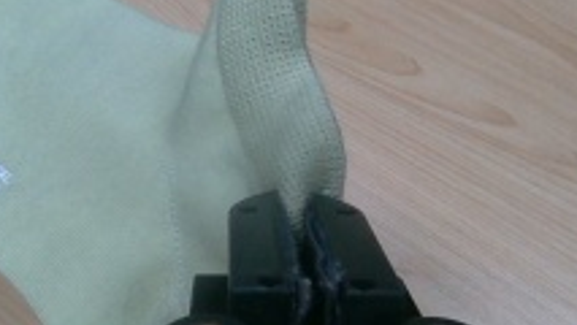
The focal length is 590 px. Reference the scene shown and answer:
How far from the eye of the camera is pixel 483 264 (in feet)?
0.830

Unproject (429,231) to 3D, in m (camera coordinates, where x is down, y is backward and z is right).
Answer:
(0.030, -0.258, 0.060)

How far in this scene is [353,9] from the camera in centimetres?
31.7

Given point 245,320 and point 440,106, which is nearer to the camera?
point 245,320

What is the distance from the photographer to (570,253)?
0.260 metres

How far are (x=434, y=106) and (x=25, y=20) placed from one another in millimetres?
193

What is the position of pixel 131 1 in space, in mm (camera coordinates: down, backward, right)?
(-83, -306, -82)

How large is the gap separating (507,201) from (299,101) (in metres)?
0.190

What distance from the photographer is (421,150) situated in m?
0.278

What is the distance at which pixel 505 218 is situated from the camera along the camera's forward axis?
0.265 m

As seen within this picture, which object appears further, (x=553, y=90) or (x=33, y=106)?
(x=553, y=90)

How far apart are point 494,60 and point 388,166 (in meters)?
0.085

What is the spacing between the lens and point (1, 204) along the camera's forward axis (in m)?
0.124

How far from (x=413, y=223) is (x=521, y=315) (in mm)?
56

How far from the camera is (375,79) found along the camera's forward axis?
295mm

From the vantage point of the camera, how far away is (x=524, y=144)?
0.935 feet

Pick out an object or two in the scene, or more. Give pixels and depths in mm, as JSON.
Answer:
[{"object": "cuff", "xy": [277, 69], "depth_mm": 109}]
